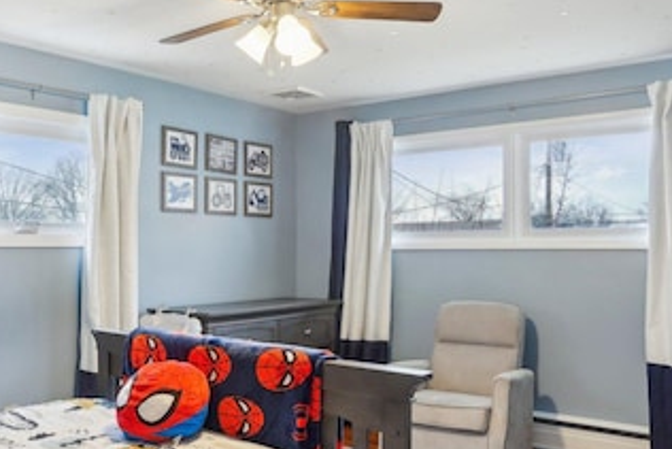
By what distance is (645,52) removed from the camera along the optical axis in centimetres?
408

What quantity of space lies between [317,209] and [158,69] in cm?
181

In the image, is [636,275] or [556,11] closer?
[556,11]

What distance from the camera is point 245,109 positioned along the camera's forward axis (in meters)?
5.14

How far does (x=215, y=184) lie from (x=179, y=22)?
1642 mm

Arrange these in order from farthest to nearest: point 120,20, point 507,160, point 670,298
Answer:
point 507,160 > point 670,298 > point 120,20

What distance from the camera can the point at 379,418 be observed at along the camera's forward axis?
2.07m

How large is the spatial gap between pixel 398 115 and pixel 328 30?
1.69m

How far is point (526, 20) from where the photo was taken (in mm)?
3456

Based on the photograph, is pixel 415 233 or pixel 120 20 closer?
pixel 120 20

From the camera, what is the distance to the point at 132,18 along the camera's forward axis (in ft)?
10.7

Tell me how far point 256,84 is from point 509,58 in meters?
1.57

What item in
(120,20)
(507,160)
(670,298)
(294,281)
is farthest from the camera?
(294,281)

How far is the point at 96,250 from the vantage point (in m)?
3.82

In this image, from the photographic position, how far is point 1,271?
3.53 m

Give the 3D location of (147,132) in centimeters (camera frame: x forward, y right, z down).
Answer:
(436, -120, -57)

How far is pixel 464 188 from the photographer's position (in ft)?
16.2

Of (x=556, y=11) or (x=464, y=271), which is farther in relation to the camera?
(x=464, y=271)

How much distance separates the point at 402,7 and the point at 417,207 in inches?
107

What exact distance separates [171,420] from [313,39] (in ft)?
4.82

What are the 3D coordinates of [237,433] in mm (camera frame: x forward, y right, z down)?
(2301, -336, 704)

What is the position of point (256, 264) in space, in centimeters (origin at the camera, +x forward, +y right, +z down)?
(522, -61, 31)

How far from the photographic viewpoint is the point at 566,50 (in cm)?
400
